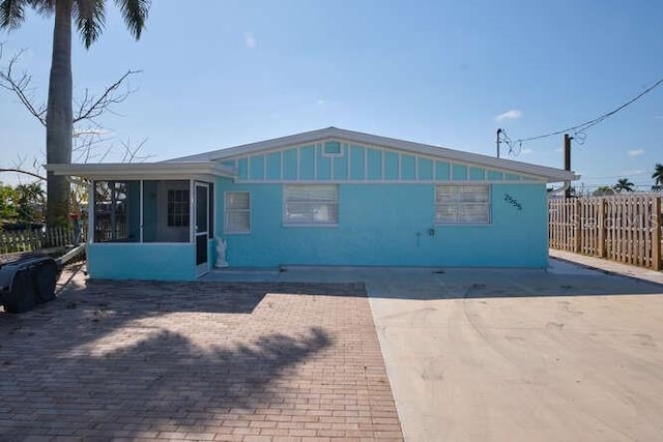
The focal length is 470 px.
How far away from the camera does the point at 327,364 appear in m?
5.23

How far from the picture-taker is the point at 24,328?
22.1 ft

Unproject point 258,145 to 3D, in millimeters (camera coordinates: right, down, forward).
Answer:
(-1911, -1979, 12367)

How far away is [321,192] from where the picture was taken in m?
12.8

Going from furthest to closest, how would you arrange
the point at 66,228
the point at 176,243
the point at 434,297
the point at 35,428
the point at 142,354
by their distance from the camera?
the point at 66,228, the point at 176,243, the point at 434,297, the point at 142,354, the point at 35,428

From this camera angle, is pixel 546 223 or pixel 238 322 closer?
pixel 238 322

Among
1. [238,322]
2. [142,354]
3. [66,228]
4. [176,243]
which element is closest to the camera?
[142,354]

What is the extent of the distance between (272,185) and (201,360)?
25.5 ft

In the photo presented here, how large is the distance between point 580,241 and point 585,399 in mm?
14118

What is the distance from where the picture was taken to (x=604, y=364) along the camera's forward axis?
17.1ft

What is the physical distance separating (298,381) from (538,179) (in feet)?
32.6

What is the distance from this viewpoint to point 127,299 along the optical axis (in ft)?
28.8

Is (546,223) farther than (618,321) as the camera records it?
Yes

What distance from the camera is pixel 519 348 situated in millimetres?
5836

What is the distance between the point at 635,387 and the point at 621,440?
129cm

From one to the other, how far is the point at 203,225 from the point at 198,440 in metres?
8.98

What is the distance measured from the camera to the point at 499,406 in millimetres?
4113

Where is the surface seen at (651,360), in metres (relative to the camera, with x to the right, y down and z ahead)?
(3.62, 1.59, 5.36)

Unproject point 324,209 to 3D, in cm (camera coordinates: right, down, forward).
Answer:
(-18, -31, 1279)

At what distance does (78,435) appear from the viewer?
3.58 m

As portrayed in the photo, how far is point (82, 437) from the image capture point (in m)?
3.55

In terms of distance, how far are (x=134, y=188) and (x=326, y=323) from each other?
845cm

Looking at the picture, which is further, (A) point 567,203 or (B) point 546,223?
(A) point 567,203
